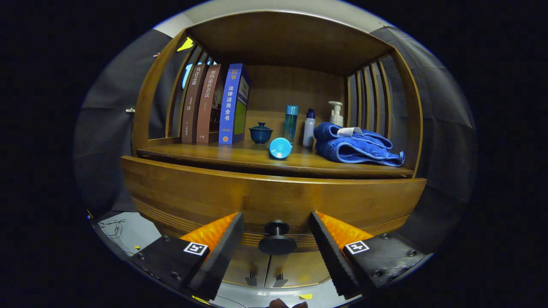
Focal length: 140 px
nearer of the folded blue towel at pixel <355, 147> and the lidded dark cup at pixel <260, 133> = The folded blue towel.
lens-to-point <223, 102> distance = 310 mm.
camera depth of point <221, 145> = 304 mm.
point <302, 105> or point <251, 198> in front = Point <251, 198>.
